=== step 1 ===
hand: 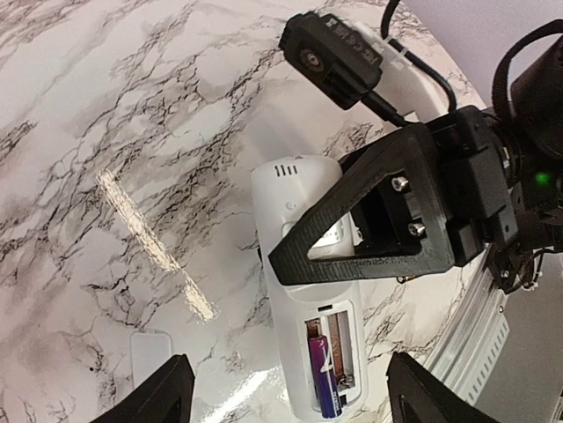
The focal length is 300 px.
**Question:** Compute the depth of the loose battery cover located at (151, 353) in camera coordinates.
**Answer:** approx. 16.9 cm

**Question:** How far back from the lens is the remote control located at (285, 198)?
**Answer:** approx. 12.7 cm

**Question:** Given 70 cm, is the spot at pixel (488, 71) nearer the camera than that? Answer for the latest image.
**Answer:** yes

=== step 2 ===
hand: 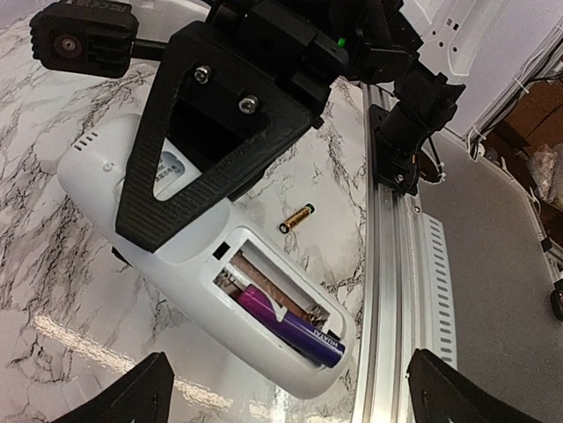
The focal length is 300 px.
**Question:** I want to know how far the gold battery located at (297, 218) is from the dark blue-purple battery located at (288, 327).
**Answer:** approx. 18.1 cm

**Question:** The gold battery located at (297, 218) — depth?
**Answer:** approx. 27.6 cm

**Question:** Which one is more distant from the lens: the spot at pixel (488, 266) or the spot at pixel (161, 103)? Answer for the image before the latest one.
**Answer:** the spot at pixel (488, 266)

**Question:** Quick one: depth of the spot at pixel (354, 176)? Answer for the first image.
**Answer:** approx. 11.8 cm

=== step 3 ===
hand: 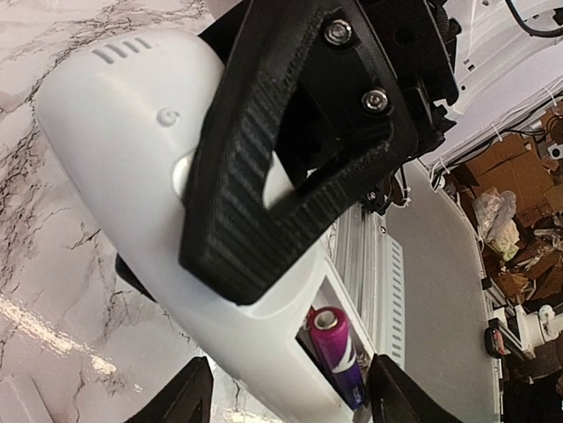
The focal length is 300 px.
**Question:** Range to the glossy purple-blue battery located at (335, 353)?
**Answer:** approx. 7.1 cm

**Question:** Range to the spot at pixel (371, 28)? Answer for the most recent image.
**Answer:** approx. 6.8 cm

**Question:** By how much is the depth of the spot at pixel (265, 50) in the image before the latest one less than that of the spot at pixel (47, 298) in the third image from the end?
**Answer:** 4.5 cm

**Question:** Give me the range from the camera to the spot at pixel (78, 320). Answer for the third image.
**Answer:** approx. 13.2 cm

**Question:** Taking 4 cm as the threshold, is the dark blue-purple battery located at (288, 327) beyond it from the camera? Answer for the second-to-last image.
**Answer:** yes

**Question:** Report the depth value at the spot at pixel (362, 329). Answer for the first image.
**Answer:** approx. 13.8 cm

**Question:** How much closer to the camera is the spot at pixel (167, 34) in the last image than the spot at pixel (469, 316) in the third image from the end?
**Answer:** 23.7 cm

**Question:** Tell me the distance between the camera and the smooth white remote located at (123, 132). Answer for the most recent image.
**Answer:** approx. 4.0 cm

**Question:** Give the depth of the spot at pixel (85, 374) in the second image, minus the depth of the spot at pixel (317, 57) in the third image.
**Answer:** 7.8 cm

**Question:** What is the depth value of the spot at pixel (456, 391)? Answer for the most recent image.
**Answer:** approx. 33.4 cm

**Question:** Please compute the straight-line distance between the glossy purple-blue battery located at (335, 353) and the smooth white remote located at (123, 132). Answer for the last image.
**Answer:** approx. 6.9 cm

